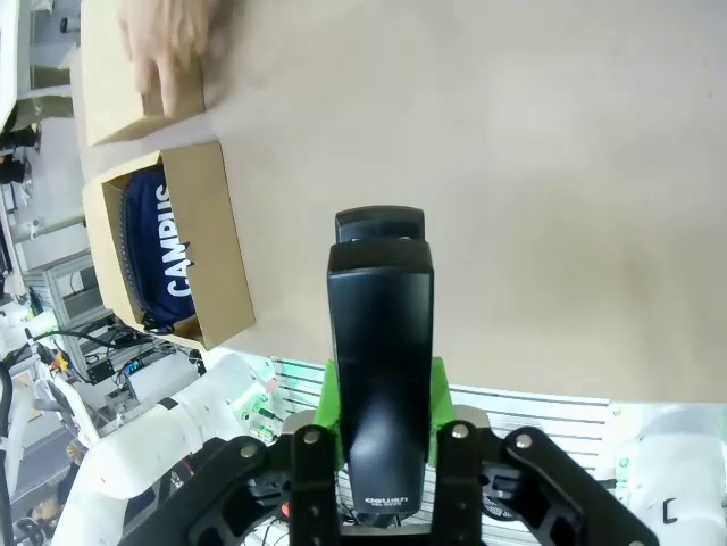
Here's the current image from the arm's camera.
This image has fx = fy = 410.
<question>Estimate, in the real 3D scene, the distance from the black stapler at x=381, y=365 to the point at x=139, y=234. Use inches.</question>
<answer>18.3 inches</answer>
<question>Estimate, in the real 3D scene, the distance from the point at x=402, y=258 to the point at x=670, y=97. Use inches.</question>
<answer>10.9 inches</answer>
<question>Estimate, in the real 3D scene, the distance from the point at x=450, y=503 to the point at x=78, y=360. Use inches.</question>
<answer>86.3 inches</answer>
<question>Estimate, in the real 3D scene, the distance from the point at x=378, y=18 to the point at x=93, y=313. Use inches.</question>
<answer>82.9 inches</answer>
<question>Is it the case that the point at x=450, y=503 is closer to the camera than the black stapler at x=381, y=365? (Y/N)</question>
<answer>Y</answer>
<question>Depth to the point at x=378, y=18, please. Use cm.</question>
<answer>31.3 centimetres</answer>
